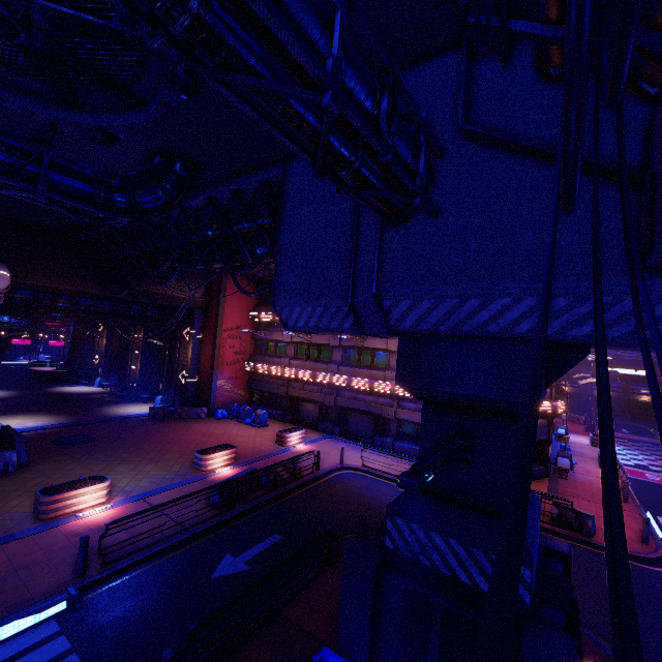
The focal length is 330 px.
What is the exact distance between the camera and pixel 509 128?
18.0 feet

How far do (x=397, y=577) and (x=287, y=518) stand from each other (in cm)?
810

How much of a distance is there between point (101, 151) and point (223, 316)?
18.8 meters

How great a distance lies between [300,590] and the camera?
934cm

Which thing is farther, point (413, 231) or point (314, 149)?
point (413, 231)

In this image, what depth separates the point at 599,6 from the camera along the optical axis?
4.01m

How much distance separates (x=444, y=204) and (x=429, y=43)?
9.85ft

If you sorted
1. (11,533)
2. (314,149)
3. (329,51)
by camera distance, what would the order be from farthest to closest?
(11,533) → (314,149) → (329,51)

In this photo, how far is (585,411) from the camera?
168 ft

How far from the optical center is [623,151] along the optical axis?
3.01m

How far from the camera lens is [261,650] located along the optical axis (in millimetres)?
7500

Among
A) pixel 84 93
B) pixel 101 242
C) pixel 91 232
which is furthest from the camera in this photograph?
pixel 101 242

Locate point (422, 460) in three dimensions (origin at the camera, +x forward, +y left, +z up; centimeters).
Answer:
(454, -126, -178)

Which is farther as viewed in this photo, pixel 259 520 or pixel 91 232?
pixel 91 232

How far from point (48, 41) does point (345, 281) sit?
7049mm

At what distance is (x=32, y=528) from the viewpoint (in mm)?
11195

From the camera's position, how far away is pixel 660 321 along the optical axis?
15.1ft

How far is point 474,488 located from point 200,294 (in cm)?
2740

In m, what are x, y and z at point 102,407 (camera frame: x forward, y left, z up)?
(28.72, 19.79, -6.60)

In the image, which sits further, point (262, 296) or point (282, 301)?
point (262, 296)

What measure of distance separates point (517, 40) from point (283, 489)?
16839 millimetres

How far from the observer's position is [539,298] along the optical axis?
17.0 feet

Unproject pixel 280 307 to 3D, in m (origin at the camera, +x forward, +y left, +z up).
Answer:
(10.24, 1.55, 0.72)
